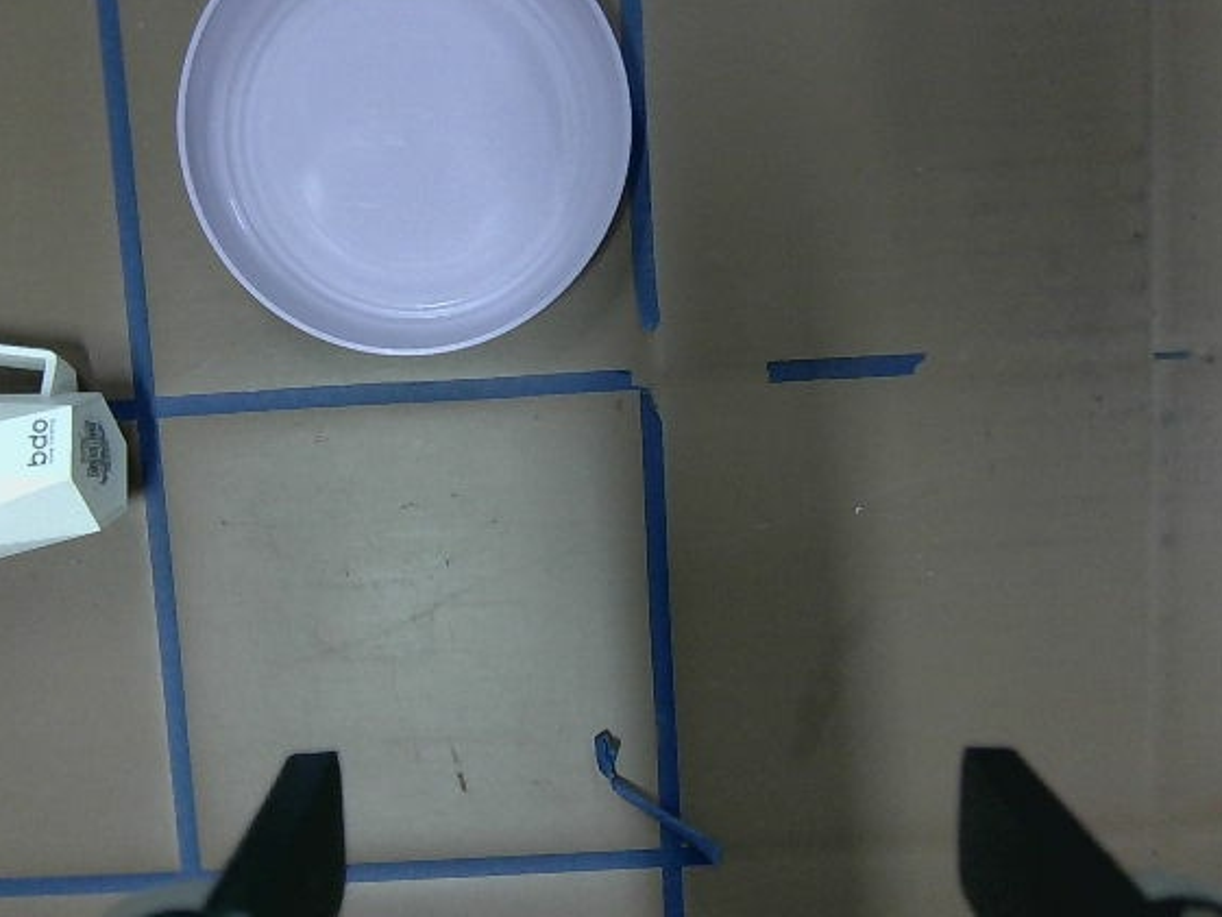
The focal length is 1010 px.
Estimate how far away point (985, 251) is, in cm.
46.0
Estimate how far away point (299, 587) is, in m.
0.482
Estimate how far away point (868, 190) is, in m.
0.458
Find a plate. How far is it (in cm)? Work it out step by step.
Location: (406, 105)
Edge pixels: (179, 95), (628, 151)
Apparent size = √((628 − 179)² + (151 − 95)²) = 452 px
Real size ≈ 19.9 cm
Distance = focal length × real size ÷ apparent size = 1010 × 19.9 ÷ 452 = 44.5 cm
